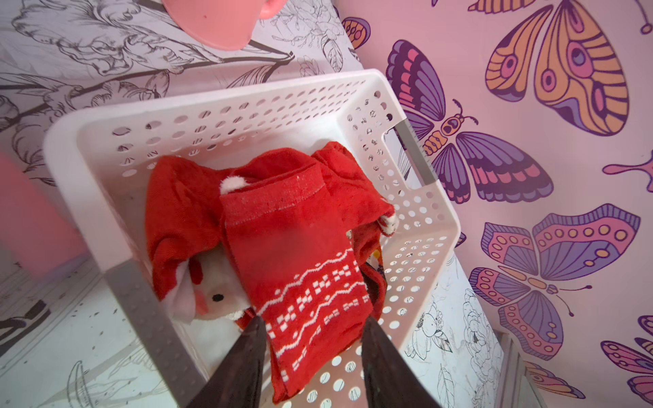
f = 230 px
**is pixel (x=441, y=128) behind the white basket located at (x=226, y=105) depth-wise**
yes

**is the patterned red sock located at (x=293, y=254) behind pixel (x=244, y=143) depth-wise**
no

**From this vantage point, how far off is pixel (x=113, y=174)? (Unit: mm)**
roughly 140 millimetres

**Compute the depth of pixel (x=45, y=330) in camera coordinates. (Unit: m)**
roughly 0.130 metres

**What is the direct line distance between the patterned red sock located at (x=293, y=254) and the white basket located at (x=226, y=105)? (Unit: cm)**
roughly 10.2 centimetres

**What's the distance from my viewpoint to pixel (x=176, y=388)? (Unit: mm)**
roughly 93 millimetres

